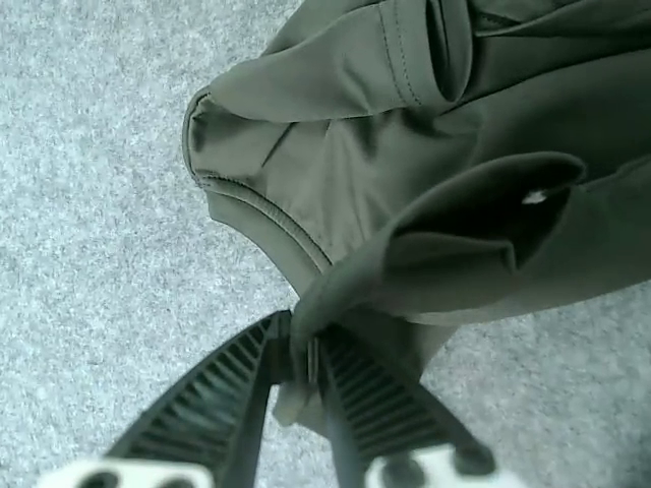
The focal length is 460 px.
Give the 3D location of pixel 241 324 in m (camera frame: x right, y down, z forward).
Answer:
(-0.046, 0.045, 0.256)

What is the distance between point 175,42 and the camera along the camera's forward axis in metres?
0.260

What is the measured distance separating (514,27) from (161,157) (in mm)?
194

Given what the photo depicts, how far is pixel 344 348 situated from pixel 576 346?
13.0 centimetres

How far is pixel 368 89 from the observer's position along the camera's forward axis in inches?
7.50

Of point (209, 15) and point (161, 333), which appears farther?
point (161, 333)

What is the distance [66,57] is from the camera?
0.292 metres

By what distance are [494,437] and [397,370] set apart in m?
0.135

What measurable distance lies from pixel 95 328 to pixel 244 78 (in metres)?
0.197

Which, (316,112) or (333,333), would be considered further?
(316,112)

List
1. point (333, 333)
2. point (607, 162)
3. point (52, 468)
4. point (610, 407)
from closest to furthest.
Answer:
point (333, 333) → point (607, 162) → point (610, 407) → point (52, 468)

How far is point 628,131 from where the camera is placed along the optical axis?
0.165 metres

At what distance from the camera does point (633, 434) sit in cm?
18.5

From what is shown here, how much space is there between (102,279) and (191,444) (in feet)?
0.791

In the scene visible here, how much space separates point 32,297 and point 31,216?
56mm

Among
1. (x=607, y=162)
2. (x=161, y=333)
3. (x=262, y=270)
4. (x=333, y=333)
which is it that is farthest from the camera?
(x=161, y=333)

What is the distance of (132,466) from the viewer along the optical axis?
0.075m

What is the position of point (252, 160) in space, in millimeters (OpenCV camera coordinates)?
(-35, -41, 224)

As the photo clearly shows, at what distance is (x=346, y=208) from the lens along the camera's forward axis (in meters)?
0.209

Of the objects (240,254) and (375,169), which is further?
(240,254)

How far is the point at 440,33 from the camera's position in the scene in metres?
0.182

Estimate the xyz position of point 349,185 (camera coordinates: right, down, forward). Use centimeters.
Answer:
(1.1, -2.7, 20.6)

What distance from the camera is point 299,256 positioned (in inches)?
8.99
